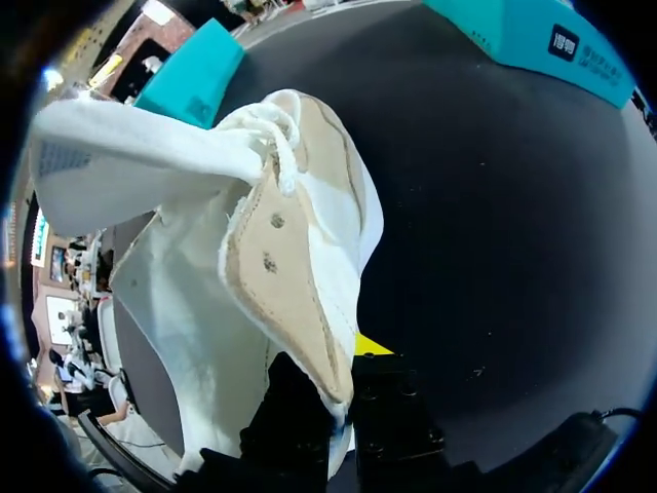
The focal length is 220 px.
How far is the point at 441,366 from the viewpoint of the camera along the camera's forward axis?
0.123m

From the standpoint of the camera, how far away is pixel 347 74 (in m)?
0.184

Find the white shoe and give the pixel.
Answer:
(206, 298)

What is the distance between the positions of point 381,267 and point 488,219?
0.281 ft

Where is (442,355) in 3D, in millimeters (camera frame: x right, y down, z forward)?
(68, 70, 124)

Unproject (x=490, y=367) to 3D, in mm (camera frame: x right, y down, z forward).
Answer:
(104, 81, 110)

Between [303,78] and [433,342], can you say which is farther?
[303,78]

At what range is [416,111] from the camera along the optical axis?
0.154 metres

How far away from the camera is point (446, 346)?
4.90 inches

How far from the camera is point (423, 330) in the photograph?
0.131 m

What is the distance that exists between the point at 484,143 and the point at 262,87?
0.958 feet

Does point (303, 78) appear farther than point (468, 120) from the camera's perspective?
Yes

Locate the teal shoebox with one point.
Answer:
[534,35]

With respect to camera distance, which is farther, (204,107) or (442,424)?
(204,107)

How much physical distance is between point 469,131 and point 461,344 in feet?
0.542

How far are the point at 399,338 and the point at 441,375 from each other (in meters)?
0.043

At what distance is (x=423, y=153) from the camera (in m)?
0.147

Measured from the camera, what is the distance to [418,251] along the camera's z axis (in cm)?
14.0

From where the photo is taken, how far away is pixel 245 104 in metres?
0.233
